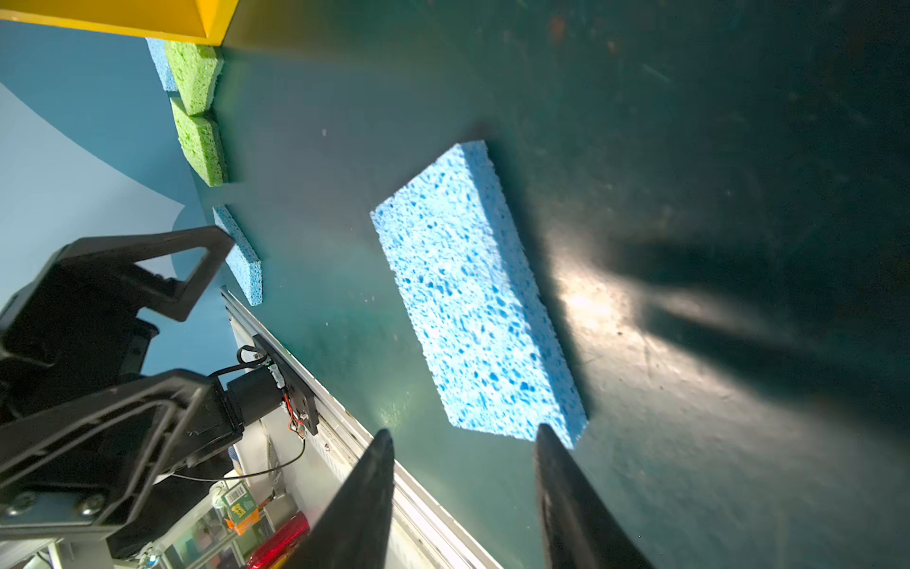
- Suppose a hand presses on the camera-view left side of the green sponge at pixel (194, 60) and shoves it sideways; will the green sponge at pixel (194, 60) go away from the gripper or toward the gripper?
= toward the gripper
- If the light blue sponge at pixel (443, 224) and the green sponge at pixel (194, 60) swapped places, would the light blue sponge at pixel (443, 224) look bigger to the camera afterward?
= no
- Starting above the light blue sponge at pixel (443, 224), does the gripper need to move right in the image to reach the green sponge at pixel (194, 60)?
= no
